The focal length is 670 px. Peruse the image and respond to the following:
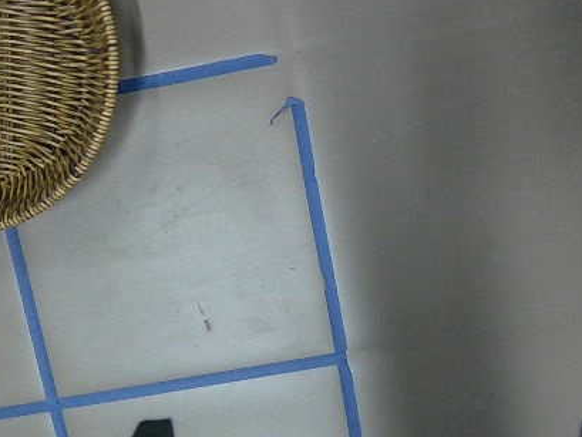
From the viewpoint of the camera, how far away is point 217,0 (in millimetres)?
483

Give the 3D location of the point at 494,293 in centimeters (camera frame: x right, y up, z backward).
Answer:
(15.8, -5.9, -51.1)

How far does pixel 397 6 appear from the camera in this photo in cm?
47.6

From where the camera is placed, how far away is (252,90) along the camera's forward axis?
1.619 feet

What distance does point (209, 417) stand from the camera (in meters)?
0.54

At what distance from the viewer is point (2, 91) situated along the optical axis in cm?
49.8

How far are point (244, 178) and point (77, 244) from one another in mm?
140

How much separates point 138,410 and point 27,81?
270mm

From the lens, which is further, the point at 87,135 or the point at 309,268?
the point at 309,268

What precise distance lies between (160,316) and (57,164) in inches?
5.50

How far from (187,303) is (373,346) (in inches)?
5.93

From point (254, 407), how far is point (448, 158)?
0.25 meters

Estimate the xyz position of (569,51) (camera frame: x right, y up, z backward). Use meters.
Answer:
(0.202, 0.121, -0.475)

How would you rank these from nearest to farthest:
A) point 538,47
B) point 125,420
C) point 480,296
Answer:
point 538,47, point 480,296, point 125,420

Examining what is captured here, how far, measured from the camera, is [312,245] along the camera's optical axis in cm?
51.2

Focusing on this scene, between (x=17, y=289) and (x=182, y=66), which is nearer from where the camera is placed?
(x=182, y=66)

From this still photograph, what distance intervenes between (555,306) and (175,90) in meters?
0.34

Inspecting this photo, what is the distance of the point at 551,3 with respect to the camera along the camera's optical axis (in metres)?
0.47

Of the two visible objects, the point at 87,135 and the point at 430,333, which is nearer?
the point at 87,135

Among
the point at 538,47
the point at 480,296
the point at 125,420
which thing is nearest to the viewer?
the point at 538,47

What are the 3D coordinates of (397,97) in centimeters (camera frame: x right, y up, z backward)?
(7.9, 8.9, -48.8)

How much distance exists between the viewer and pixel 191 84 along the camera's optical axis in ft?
1.62

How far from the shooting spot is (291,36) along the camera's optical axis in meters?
0.48
